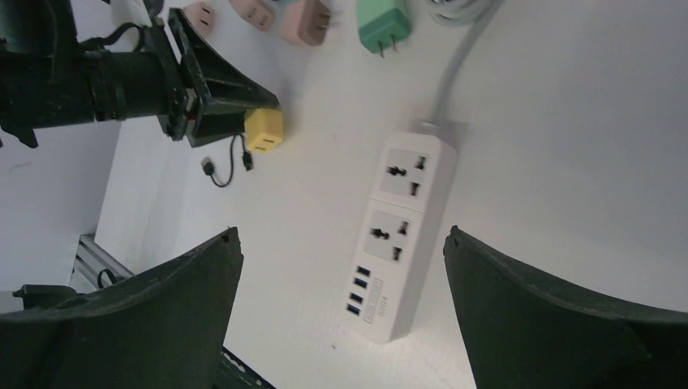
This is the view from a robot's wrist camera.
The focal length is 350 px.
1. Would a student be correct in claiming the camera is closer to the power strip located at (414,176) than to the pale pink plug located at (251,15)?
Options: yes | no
yes
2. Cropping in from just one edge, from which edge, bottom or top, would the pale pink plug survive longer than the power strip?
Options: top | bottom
bottom
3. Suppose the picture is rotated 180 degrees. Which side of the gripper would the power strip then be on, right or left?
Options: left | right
left
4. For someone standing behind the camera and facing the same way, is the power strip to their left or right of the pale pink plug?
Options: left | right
right
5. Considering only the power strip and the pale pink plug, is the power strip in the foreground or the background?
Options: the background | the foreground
the foreground
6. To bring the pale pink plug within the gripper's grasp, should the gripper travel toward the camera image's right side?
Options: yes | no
no
